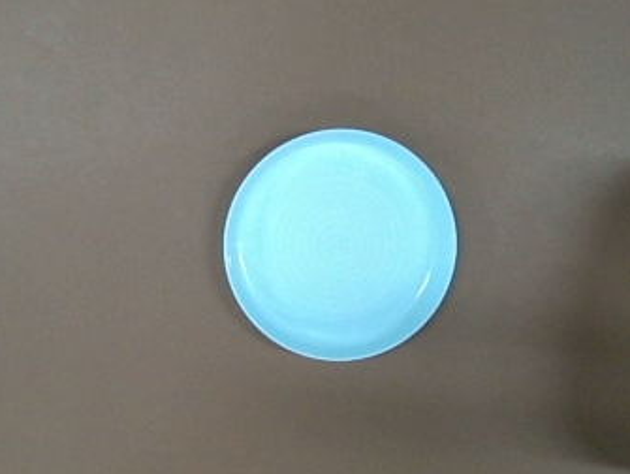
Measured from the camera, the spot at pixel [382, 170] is 594 mm away.
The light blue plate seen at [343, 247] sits 598 mm from the camera.
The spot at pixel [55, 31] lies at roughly 569 mm from the camera.
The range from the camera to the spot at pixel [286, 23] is 588 mm.
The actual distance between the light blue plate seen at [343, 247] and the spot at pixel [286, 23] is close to 185 mm.
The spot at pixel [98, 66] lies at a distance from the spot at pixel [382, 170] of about 242 mm.
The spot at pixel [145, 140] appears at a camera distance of 582 mm.
